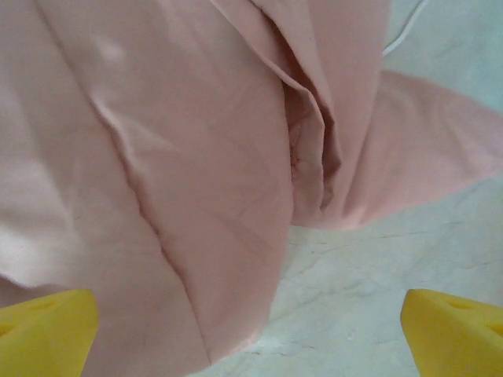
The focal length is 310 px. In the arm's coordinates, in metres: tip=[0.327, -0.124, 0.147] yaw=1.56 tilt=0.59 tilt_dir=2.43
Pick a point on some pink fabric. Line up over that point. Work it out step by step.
Pink fabric: pixel (174, 129)
Going straight down, the gripper lands at: (200, 262)
Error right in the picture ≈ -0.014 m
Error up in the picture ≈ 0.059 m
Picture right, in the arm's axes = (cos(yaw), sin(yaw)) = (cos(1.56), sin(1.56)) = (0.011, 1.000)
Picture up, in the arm's axes = (-sin(yaw), cos(yaw)) = (-1.000, 0.011)
Move = error right × picture right + error up × picture up = -0.014 × (0.011, 1.000) + 0.059 × (-1.000, 0.011) = (-0.059, -0.013) m
Target = tip + move = (0.327, -0.124) + (-0.059, -0.013) = (0.268, -0.137) m
Length of the move = √((-0.059)² + (-0.013)²) = 0.060 m
Lined up before moving (within 0.02 m)? 0.060 ≥ 0.02, so no
